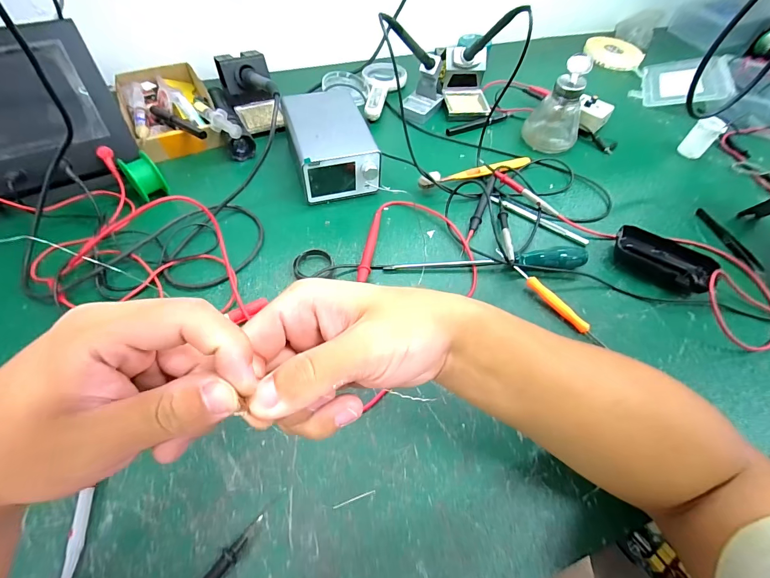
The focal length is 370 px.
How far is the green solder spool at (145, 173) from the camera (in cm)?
44.2
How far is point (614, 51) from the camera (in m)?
0.755
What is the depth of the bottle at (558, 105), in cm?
54.4
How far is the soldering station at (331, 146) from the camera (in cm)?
49.2
